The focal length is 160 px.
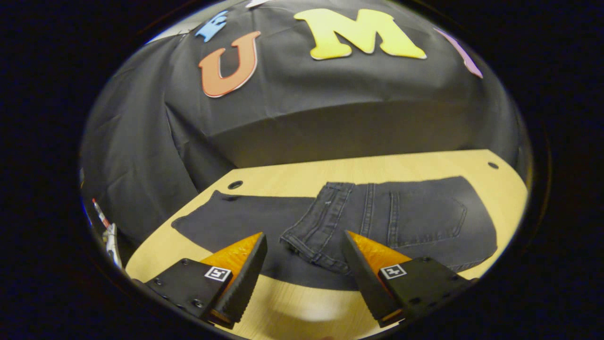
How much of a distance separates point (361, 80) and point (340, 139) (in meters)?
0.205

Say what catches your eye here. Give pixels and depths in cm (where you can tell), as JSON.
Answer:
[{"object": "bench", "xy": [424, 165], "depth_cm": 30.5}, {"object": "jeans", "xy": [406, 219]}, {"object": "cuffs", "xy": [198, 217]}]

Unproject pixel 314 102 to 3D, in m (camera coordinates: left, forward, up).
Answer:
(-0.032, 0.379, 0.224)

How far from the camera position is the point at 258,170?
53.0 centimetres

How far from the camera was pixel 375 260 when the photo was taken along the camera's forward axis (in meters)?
0.081

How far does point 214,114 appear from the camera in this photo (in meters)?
0.486

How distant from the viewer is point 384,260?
0.078 m

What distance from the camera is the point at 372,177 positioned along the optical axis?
31.9 cm

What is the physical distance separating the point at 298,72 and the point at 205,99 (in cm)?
40.4

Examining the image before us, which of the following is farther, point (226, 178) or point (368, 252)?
point (226, 178)

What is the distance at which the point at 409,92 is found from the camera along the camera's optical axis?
0.274 m

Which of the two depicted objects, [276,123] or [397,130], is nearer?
[397,130]

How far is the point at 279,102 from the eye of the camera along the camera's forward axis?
0.411 meters

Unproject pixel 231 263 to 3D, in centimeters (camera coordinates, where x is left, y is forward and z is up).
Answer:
(4.9, 7.9, -7.0)

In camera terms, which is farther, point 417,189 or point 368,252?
point 417,189

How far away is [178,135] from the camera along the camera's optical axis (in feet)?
1.688

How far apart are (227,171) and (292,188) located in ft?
1.334

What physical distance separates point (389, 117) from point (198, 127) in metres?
0.704
